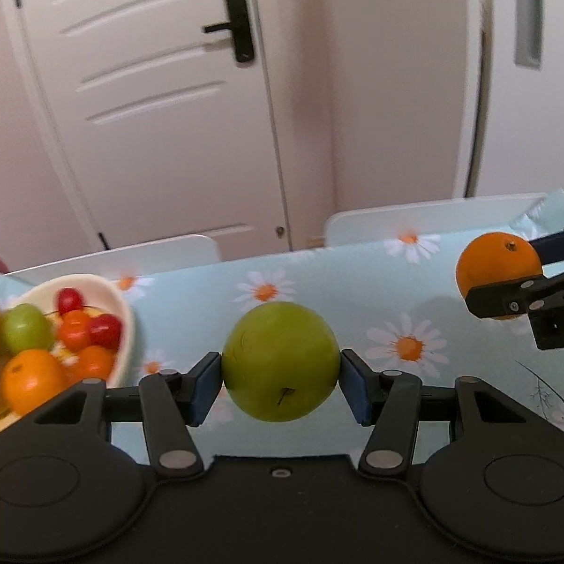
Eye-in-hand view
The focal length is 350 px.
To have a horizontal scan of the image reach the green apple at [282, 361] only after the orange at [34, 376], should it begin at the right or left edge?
left
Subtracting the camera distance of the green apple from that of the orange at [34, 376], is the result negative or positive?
positive
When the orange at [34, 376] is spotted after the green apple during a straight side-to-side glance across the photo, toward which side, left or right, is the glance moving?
left
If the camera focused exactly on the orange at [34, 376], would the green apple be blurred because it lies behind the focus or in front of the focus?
in front of the focus
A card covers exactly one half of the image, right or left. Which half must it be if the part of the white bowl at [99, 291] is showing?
right
